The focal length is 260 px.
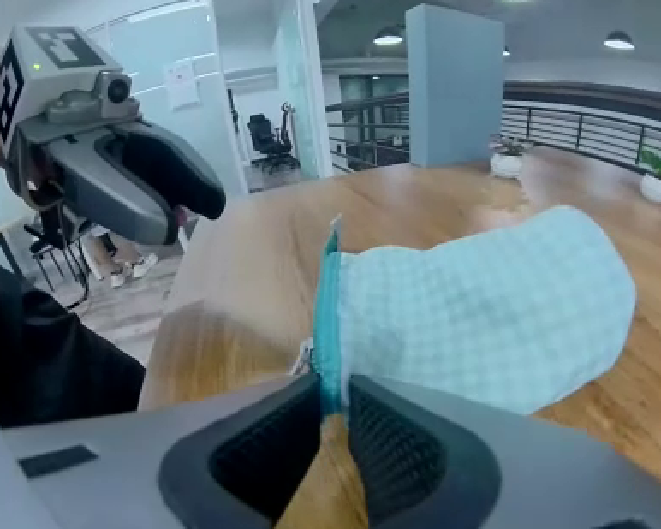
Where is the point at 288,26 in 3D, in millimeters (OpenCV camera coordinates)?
(-526, -2798, 2340)

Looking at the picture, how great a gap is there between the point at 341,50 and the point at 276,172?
2676mm

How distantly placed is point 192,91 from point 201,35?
587 millimetres

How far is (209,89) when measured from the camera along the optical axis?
6.999 ft

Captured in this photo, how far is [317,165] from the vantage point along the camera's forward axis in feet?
9.663

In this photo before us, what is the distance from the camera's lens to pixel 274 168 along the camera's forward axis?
4.455 m

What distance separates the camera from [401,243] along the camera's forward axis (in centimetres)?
25.7

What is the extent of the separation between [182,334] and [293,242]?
0.152 metres

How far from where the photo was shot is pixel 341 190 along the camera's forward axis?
42.5cm

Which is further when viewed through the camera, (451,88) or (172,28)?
(172,28)

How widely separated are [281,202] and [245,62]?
4.939m

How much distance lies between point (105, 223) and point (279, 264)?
0.160m

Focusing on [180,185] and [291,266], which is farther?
[291,266]

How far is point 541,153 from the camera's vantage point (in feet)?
1.821

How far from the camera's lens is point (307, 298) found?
208mm

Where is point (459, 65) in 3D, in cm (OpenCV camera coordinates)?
(25.5, -39.1, 39.3)

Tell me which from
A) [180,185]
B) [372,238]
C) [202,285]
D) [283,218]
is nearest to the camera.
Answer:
[180,185]

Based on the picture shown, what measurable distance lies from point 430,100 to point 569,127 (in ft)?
20.720

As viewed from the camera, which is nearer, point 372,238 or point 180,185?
point 180,185

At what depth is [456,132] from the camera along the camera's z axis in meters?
0.473

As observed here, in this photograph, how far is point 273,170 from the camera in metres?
4.404

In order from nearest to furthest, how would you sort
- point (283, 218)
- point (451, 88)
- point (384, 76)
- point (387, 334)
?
point (387, 334), point (283, 218), point (451, 88), point (384, 76)

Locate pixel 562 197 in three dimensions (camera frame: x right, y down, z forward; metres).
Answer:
(0.360, -0.099, 0.308)
